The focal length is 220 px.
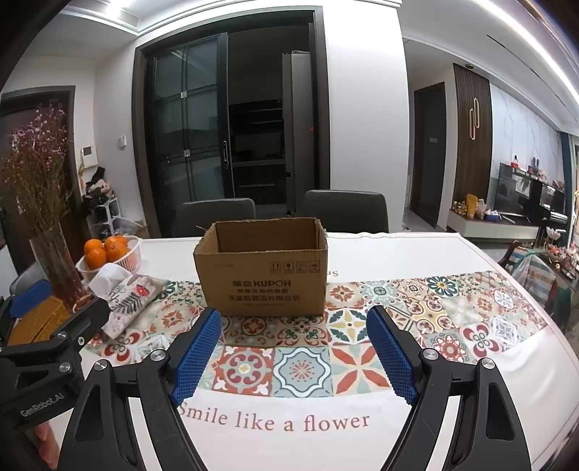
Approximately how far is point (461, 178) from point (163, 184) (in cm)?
322.2

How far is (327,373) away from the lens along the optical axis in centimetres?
30.3

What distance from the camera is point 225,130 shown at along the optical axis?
1.417m

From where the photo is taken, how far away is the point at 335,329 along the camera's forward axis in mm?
388

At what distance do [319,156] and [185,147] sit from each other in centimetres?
104.2

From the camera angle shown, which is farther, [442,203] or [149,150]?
[442,203]

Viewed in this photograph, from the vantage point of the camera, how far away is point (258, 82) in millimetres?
1761

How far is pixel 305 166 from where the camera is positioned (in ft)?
5.407

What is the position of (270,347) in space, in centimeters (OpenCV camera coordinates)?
(-3.8, 16.7, 35.3)

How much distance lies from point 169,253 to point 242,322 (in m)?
0.450

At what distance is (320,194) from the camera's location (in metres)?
0.927

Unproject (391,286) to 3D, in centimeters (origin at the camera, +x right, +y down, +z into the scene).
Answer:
(23.2, 8.8, 48.9)

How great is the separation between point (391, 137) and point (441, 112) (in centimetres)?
184.5

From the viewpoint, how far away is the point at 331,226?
92.6cm

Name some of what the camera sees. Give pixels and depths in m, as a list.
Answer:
- table (416,250): 0.639 m

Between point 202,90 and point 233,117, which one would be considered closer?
point 202,90

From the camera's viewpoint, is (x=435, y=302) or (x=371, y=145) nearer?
(x=435, y=302)

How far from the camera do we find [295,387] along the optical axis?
0.933ft
